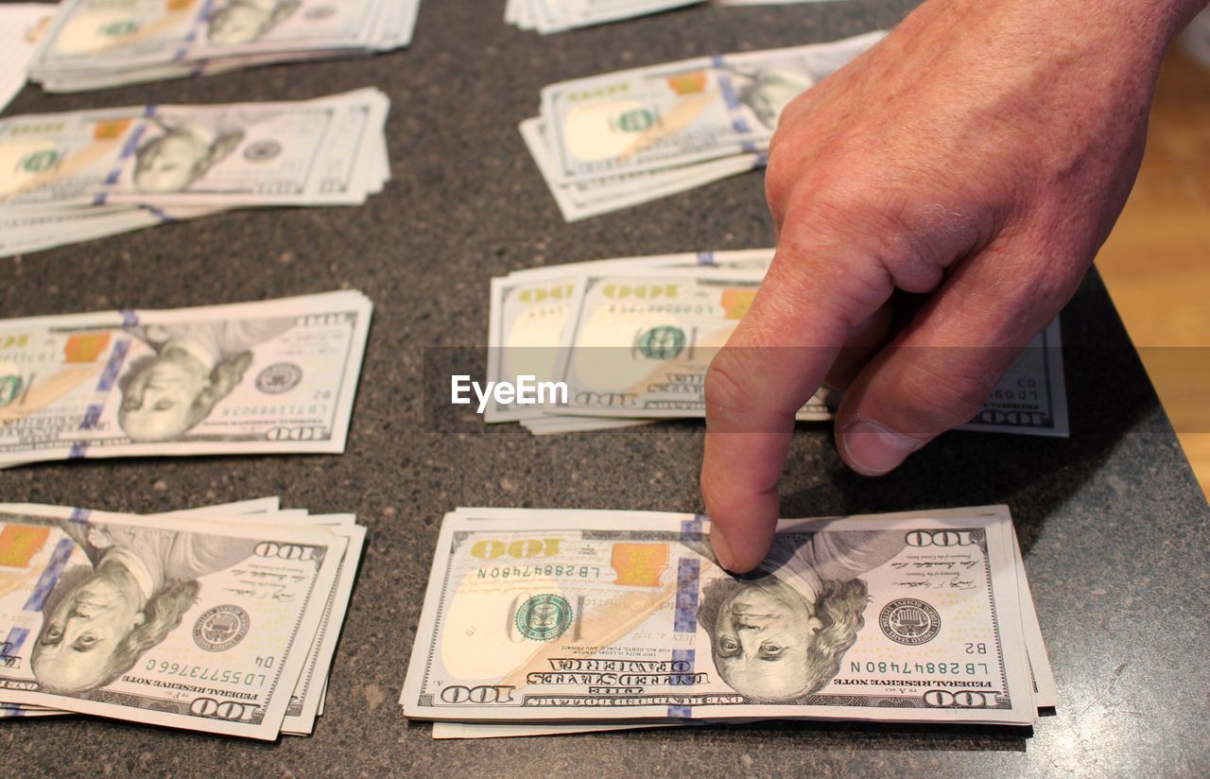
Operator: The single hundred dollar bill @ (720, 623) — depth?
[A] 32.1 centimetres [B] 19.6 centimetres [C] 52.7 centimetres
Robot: A
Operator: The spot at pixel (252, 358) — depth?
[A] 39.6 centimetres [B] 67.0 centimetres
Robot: A
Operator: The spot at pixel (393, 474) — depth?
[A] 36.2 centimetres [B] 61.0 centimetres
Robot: A
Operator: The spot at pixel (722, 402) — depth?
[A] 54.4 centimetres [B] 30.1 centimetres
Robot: B
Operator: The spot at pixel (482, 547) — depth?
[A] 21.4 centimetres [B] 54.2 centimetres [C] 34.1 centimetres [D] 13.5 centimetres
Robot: C
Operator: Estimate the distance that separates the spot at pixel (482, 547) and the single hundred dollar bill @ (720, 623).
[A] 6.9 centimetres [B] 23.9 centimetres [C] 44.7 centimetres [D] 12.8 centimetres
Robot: A
